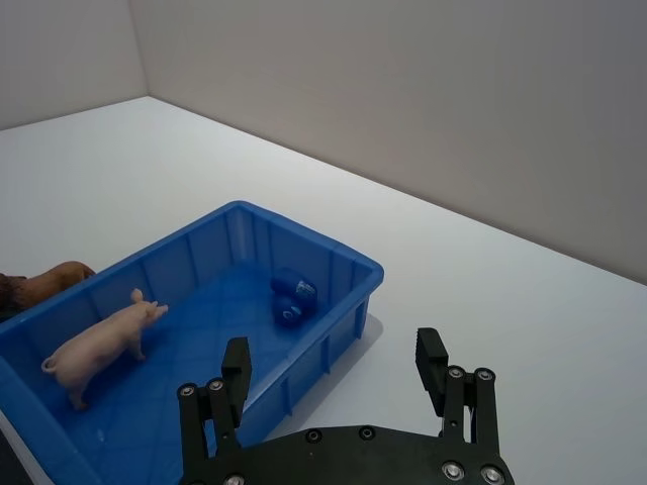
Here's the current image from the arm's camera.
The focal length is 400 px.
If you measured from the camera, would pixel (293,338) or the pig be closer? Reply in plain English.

The pig, by the look of it.

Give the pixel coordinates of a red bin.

This image doesn't seem to have a red bin in it.

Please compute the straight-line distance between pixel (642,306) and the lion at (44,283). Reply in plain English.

It's about 570 mm.

